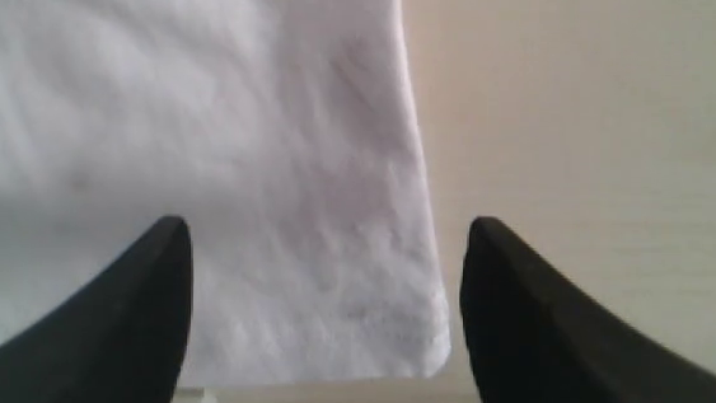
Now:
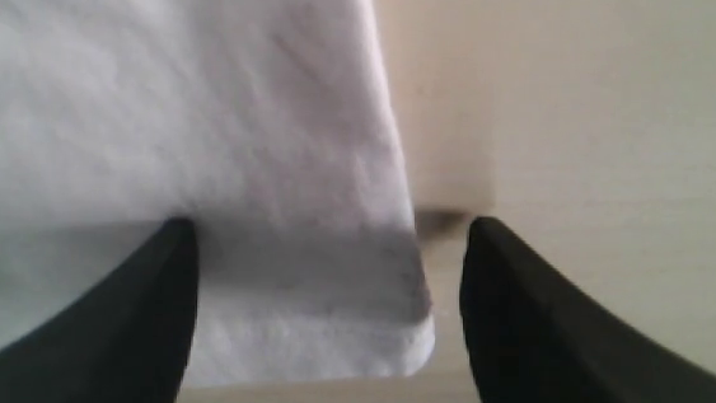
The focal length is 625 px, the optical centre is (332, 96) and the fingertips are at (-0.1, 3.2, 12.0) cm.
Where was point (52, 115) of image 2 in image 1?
[162, 128]
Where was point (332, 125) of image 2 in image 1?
[371, 137]
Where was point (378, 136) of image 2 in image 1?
[406, 146]
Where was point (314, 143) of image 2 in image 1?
[357, 153]
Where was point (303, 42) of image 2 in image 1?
[354, 69]
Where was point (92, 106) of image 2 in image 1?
[192, 121]
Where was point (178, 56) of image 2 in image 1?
[261, 83]
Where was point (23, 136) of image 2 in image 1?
[137, 145]
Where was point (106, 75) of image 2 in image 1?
[206, 96]
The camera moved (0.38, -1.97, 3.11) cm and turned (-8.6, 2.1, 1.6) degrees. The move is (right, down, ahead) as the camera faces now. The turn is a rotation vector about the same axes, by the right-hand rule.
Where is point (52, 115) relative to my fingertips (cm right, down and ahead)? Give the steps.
In image 1: (162, 128)
Lens distortion: small
With the camera's turn undone = (162, 128) rotated by (8.6, -2.1, -1.6) degrees = (136, 39)
Parallax in x = 136 - 52 = 84 px
Pixels from centre = 136 - 332 = -196 px
Depth = (focal length * move right - pixels from centre * move ahead) / parallax = (625 * 0.38 - (-196) * 3.11) / 84 = (237.5 - (-609.56)) / 84 = 847.06 / 84 = 10.1 cm
Right of the camera = (x - centre x) * depth / focal length = (52 - 332) * 10.1 / 625 = -4.5 cm
Down from the camera = (y - centre y) * depth / focal length = (115 - 96) * 10.1 / 625 = 0.3 cm
Offset = (right, down, depth) - fingertips = (-4.5, 0.3, 10.1) - (-0.1, 3.2, 12.0) = (-4.4, -2.9, -1.9) cm
Is that point where the fingertips would close? no
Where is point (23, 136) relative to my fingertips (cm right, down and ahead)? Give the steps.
In image 1: (137, 145)
Lens distortion: small
With the camera's turn undone = (137, 145) rotated by (8.6, -2.1, -1.6) degrees = (112, 57)
Parallax in x = 112 - 23 = 89 px
Pixels from centre = 112 - 332 = -220 px
Depth = (focal length * move right - pixels from centre * move ahead) / parallax = (625 * 0.38 - (-220) * 3.11) / 89 = (237.5 - (-684.2)) / 89 = 921.7 / 89 = 10.4 cm
Right of the camera = (x - centre x) * depth / focal length = (23 - 332) * 10.4 / 625 = -5.1 cm
Down from the camera = (y - centre y) * depth / focal length = (136 - 96) * 10.4 / 625 = 0.7 cm
Offset = (right, down, depth) - fingertips = (-5.1, 0.7, 10.4) - (-0.1, 3.2, 12.0) = (-5.0, -2.5, -1.6) cm
Is that point where the fingertips would close? no
